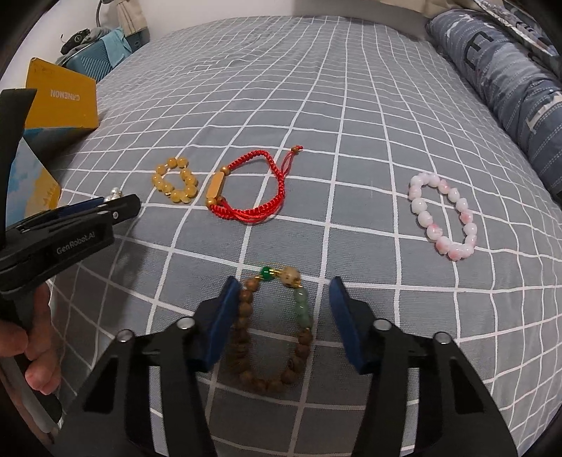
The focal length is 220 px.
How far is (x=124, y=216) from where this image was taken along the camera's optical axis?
12.7 centimetres

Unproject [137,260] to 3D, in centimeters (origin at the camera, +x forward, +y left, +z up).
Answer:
(12.6, 10.6, -2.2)

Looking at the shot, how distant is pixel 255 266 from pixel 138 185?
14.1 centimetres

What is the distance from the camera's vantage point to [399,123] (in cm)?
21.6

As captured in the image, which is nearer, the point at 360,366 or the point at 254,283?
the point at 360,366

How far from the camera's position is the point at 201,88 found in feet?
0.948

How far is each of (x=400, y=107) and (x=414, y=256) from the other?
0.797ft

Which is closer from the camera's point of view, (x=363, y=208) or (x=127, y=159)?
(x=363, y=208)

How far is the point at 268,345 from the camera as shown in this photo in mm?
103

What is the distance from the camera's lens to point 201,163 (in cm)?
17.6

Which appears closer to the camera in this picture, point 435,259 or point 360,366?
point 360,366

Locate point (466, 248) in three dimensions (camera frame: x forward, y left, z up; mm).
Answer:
(118, -133, -14)

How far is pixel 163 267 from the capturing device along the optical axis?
12.4 cm

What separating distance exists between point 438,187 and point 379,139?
7.8 centimetres

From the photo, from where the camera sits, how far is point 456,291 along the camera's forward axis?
0.363 ft

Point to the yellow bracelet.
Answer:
(175, 181)

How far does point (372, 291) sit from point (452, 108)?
414 mm

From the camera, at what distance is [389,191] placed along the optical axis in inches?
6.07

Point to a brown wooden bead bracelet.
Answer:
(273, 330)
